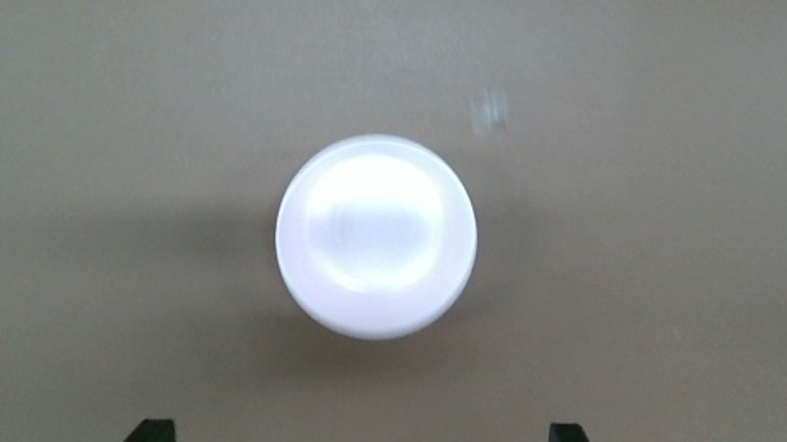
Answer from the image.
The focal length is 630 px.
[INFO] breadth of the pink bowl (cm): 13.2
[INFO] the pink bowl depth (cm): 41.9
